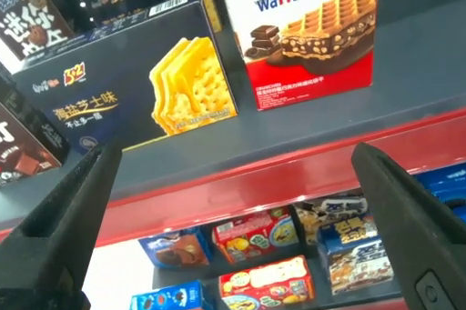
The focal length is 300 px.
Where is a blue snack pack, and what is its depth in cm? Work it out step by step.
Position in the image: (181, 301)
Opposite edges: (131, 300), (212, 300)
Size in pixels = 212 - 131 = 81 px
Physical size ≈ 14.3 cm
Depth = focal length × physical size / size in pixels = 300 × 14.3 / 81 = 53.0 cm
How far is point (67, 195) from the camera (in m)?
0.095
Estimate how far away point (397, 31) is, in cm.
29.7
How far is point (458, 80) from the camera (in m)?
0.230
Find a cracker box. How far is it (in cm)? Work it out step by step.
Position in the image: (266, 286)
Opposite edges: (222, 298), (310, 276)
Size in pixels = √((310 - 222)² + (298 - 276)²) = 91 px
Physical size ≈ 14.9 cm
Depth = focal length × physical size / size in pixels = 300 × 14.9 / 91 = 49.1 cm
